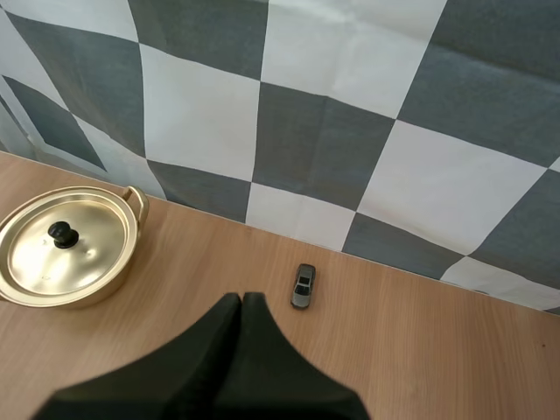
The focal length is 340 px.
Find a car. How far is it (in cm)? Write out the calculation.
Pixel: (306, 271)
Opposite edges: (299, 308), (308, 264)
Apparent size = sqrt((308 - 299)^2 + (308 - 264)^2) = 45 px
Real size: about 6.2 cm
Depth = focal length * real size / apparent size = 340 * 6.2 / 45 = 46.8 cm
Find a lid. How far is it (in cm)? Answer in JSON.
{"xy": [66, 242], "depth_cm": 40.5}
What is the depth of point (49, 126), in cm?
60.8
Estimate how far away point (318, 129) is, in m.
0.40
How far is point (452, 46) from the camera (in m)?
0.29
